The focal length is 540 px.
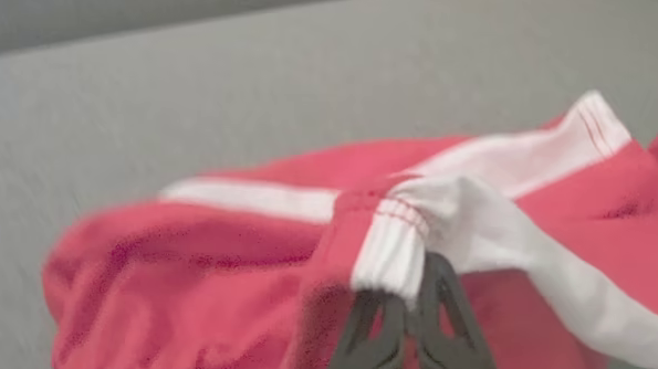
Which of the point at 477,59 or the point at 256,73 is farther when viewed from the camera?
the point at 477,59

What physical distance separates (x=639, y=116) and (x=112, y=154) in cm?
35.8

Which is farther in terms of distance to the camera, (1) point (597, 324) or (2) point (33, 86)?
(2) point (33, 86)

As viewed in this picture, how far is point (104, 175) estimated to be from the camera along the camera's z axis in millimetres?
272

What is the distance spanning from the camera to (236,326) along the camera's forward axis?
0.193 m

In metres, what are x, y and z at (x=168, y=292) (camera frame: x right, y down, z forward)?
(-0.056, 0.039, 0.199)

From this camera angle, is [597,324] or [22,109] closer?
[597,324]

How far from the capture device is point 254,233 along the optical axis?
20.7cm

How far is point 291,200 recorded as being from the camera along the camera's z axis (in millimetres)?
231

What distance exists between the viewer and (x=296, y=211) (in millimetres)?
225

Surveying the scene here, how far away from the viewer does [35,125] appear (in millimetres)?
291

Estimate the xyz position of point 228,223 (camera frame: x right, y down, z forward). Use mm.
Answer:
(-36, 15, 203)

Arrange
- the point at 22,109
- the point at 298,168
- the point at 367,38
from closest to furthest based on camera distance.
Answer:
the point at 298,168, the point at 22,109, the point at 367,38

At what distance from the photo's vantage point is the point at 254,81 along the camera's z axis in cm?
33.9

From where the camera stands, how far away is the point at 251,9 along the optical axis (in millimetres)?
570

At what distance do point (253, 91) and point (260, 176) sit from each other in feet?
0.308

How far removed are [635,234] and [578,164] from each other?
0.169 feet

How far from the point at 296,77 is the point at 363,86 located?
0.042m

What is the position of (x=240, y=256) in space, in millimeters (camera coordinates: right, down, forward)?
(-33, 28, 209)

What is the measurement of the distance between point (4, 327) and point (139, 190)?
8.0 cm

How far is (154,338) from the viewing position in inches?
7.44

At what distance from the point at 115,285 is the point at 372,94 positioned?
0.669 feet

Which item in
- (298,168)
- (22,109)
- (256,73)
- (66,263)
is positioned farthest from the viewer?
(256,73)
